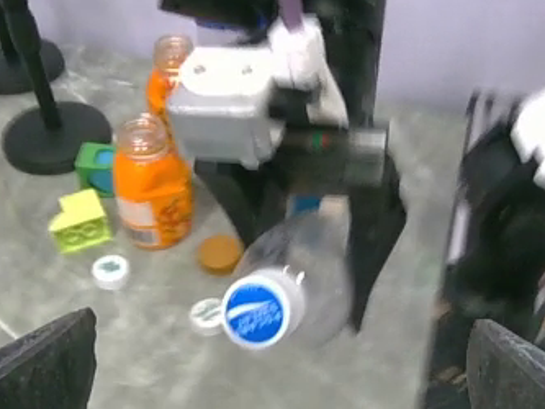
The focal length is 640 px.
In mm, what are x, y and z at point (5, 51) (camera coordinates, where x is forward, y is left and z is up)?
(772, 308, 176)

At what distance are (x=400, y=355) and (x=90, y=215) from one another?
0.29 meters

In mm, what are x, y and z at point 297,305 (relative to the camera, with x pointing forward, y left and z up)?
(260, -10, -41)

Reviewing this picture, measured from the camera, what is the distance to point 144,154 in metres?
0.52

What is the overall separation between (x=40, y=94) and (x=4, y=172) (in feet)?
0.28

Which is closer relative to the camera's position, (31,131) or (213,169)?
(213,169)

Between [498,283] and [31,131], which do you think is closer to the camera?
[498,283]

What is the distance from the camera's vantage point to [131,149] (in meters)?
0.52

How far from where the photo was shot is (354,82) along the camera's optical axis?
327 millimetres

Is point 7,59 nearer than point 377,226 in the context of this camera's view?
No

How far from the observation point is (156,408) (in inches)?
18.28

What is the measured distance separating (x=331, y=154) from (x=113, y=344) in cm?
29.3

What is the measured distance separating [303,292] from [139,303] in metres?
0.29

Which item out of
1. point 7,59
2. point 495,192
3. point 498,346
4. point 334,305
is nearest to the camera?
point 498,346

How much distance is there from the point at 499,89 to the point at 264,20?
48.2 cm

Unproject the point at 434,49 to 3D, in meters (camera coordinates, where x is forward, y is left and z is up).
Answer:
(0.734, -0.185, 0.175)

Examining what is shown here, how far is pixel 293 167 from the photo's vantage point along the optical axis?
0.32 metres

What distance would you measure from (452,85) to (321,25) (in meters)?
0.47

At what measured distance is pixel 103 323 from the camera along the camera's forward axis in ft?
1.71

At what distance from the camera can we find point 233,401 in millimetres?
468

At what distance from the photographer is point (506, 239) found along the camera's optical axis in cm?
44.8

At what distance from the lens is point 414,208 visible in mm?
617

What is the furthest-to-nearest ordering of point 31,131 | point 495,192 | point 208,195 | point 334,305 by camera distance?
point 31,131 > point 208,195 > point 495,192 > point 334,305
